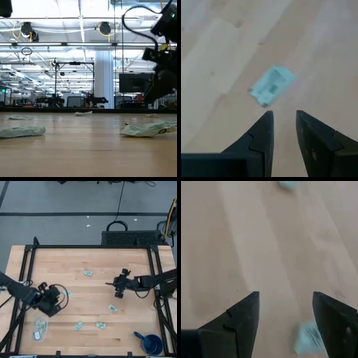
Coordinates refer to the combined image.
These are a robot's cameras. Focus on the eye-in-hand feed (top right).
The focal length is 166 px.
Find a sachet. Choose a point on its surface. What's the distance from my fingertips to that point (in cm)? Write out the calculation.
Where the fingertips would meet: pixel (283, 116), depth: about 11.0 cm
Sachet: pixel (271, 87), depth: about 22.6 cm
Forward = object depth - fingertip depth = 22.6 - 11.0 = 11.6 cm
Right of the fingertips: about -0.6 cm
Down from the fingertips: about -1.9 cm
Distance = sqrt(forward^2 + right^2 + down^2) = sqrt(11.6^2 + (-0.6)^2 + (-1.9)^2) = 11.8 cm
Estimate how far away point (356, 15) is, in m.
0.237
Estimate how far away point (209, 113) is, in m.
0.231
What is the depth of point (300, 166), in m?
0.200
